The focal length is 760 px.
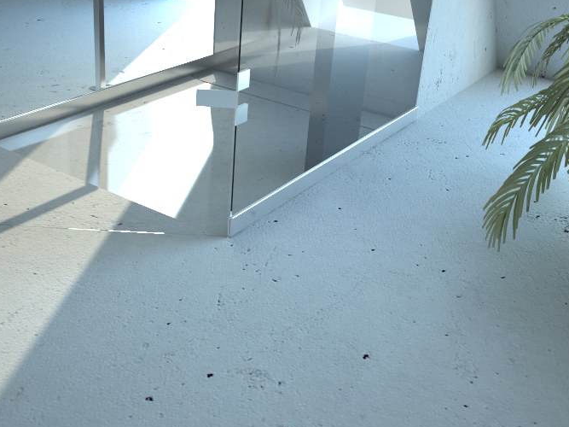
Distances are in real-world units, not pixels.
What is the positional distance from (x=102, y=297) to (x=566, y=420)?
103 centimetres

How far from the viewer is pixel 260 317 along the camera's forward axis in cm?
175

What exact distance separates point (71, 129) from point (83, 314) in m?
0.49

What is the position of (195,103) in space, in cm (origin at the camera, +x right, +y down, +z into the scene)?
(-22, -28, 188)

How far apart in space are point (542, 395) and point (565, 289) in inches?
18.0

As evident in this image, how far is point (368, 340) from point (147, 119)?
0.77m

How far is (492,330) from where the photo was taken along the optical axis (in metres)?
1.79

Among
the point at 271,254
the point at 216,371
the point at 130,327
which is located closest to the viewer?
the point at 216,371

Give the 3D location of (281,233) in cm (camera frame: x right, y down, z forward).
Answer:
(-1, 6, 211)

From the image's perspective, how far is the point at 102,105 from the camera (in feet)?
6.16

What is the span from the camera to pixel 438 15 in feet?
9.46

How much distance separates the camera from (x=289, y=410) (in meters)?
1.49

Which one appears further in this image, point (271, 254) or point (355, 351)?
point (271, 254)

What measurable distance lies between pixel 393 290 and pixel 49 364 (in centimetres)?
84

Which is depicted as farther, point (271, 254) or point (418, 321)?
point (271, 254)

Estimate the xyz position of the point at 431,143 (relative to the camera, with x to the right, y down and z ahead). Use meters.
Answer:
(0.54, -0.26, 2.79)

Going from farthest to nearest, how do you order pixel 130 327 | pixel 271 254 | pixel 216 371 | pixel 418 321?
pixel 271 254
pixel 418 321
pixel 130 327
pixel 216 371

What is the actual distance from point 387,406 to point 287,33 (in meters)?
0.99

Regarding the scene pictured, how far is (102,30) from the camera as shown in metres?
1.79

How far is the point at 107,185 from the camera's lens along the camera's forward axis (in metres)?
1.98

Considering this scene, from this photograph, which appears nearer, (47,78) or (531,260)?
(47,78)

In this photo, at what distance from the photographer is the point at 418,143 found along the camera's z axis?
2786 millimetres

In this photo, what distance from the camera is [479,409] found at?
5.06 feet
